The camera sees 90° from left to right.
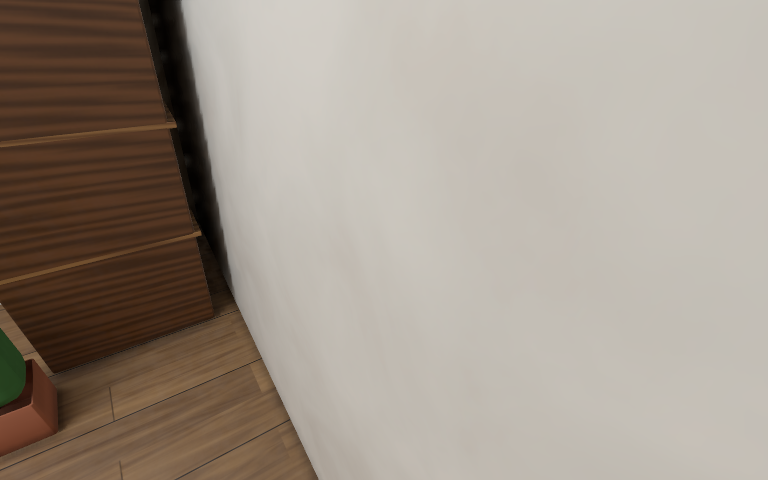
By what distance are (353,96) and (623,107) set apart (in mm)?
281

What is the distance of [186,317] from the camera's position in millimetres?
1541

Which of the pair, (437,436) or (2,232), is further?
(2,232)

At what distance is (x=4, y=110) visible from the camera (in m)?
0.891

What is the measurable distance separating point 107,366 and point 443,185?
1598 millimetres

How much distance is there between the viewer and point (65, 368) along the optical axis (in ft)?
4.494

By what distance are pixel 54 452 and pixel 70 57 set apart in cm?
114.6

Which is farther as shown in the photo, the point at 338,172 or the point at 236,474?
the point at 236,474

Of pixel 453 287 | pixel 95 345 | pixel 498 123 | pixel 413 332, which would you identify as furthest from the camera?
pixel 95 345

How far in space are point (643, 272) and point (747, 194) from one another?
61mm

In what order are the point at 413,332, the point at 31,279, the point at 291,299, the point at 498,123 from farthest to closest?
the point at 31,279
the point at 291,299
the point at 413,332
the point at 498,123

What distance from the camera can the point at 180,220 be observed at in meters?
1.288

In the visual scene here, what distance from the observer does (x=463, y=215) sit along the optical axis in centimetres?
32.1

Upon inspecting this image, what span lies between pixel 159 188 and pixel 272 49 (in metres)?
0.825

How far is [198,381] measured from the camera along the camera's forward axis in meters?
1.403

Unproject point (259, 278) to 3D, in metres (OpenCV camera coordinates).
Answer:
(-0.363, 0.112, 1.118)

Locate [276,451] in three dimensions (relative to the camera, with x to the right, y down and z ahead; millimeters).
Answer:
(-350, 689, 1250)

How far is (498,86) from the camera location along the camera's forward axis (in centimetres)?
25.8

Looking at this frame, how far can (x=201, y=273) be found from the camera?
57.40 inches

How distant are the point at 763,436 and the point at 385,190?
12.86 inches

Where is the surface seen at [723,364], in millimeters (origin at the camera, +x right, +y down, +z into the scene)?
(170, 62, 192)

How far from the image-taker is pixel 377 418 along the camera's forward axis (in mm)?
621

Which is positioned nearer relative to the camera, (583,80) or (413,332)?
(583,80)
